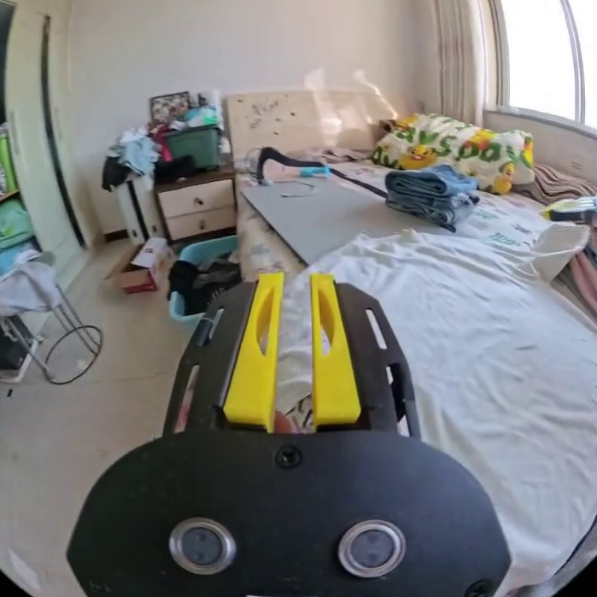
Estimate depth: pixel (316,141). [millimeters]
Approximately 1654 mm
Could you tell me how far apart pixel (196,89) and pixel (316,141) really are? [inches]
Approximately 41.5 in
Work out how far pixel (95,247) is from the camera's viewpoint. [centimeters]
Approximately 156.1 cm
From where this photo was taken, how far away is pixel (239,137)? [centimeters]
Approximately 149.9 cm
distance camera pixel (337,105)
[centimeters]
Approximately 156.2 cm
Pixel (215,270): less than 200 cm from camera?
Yes
